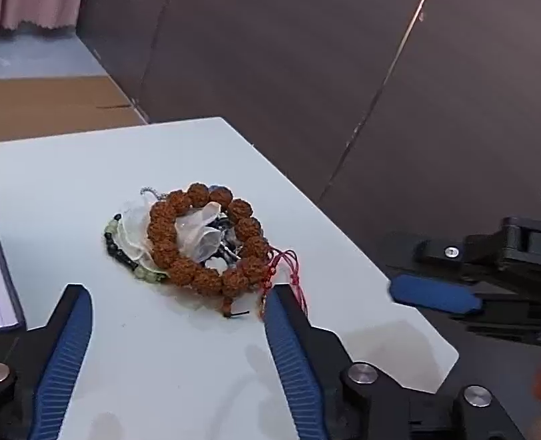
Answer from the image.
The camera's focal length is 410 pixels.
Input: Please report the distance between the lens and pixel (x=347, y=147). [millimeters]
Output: Approx. 755 mm
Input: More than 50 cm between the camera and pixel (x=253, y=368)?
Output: No
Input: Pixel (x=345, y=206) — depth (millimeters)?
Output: Approx. 783 mm
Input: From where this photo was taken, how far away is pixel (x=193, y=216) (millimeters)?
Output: Approx. 280 mm
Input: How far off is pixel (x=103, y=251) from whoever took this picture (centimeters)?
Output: Approx. 26.0 cm
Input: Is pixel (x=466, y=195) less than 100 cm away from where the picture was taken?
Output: Yes
